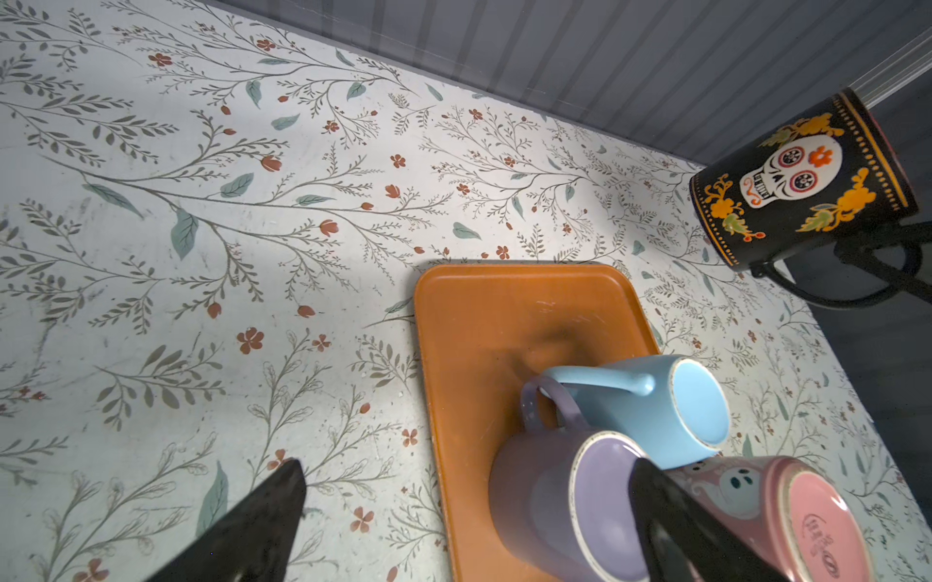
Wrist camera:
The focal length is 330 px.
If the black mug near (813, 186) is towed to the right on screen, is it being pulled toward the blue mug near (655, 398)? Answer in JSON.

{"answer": "no"}

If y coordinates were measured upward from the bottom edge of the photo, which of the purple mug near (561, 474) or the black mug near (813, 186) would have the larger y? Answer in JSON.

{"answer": "the black mug"}

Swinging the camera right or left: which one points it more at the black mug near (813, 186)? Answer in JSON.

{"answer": "right"}

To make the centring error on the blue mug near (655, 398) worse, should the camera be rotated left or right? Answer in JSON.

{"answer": "left"}

